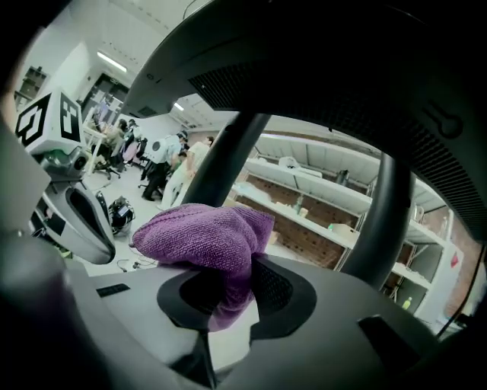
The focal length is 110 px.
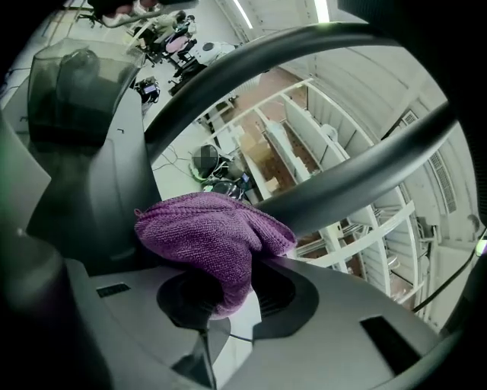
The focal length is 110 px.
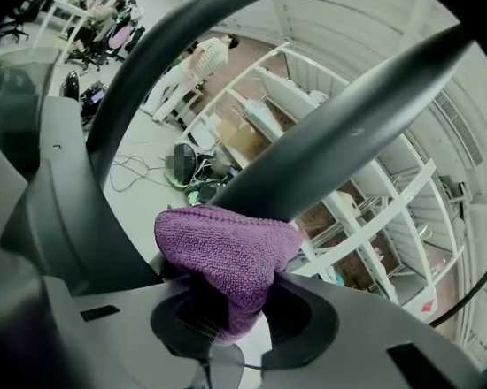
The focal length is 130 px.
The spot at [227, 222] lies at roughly 0.1 m from the camera.
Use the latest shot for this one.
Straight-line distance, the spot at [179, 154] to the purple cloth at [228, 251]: 1.1 m.
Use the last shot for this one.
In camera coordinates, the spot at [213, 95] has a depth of 2.3 m.
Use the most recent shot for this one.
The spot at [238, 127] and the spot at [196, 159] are 0.5 m apart.
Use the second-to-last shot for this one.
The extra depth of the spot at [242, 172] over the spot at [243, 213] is 1.4 m.
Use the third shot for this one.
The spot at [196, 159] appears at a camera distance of 1.0 m.
